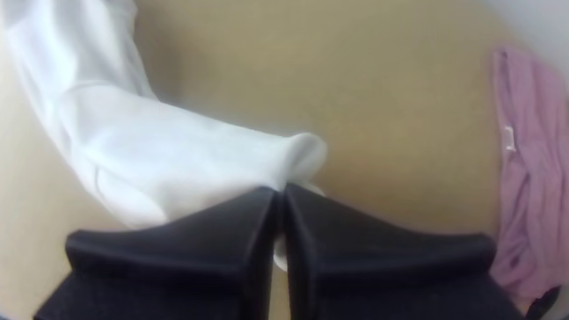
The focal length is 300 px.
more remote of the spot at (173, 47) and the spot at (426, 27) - the spot at (426, 27)
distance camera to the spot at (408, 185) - 25.0 cm
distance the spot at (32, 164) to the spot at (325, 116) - 27.4 cm
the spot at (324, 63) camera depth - 26.2 cm
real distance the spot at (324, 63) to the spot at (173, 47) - 14.0 cm
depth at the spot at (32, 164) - 20.6 cm
